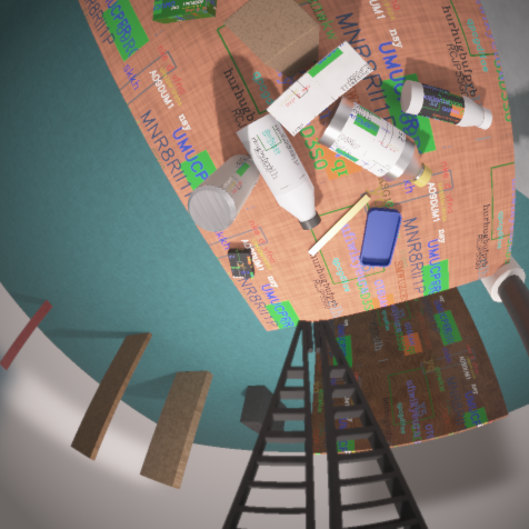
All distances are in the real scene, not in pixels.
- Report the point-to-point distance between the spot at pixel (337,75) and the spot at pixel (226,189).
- 14.8 centimetres
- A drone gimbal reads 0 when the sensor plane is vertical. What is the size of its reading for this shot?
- 51 deg
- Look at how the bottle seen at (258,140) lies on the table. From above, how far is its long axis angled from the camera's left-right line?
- 59 deg
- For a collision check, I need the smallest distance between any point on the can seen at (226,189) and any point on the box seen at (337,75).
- 8.2 centimetres
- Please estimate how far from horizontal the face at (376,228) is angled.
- 0 deg
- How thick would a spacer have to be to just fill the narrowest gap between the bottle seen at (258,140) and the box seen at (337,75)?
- 1.3 centimetres
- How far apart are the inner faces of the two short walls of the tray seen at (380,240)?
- 9.6 centimetres
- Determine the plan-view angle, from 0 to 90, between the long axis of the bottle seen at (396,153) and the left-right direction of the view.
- 22 deg
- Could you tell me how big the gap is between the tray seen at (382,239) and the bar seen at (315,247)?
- 1.2 centimetres
